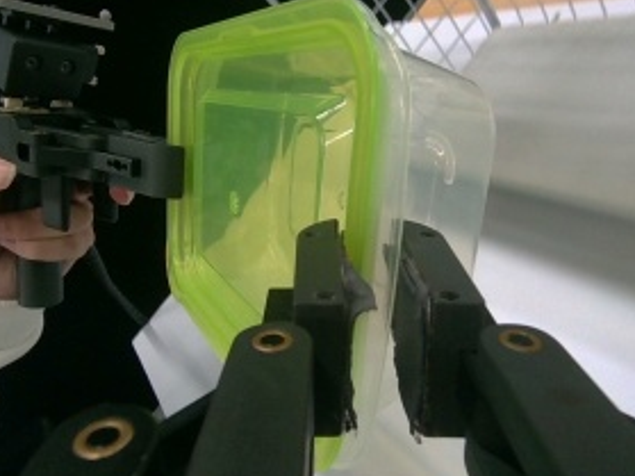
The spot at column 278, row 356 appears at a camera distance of 6.6 cm.
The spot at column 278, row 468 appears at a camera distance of 4.8 cm.
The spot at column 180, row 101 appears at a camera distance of 21.0 cm.
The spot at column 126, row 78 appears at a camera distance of 104.5 cm.
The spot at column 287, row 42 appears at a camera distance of 15.1 cm.
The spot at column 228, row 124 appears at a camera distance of 19.9 cm.
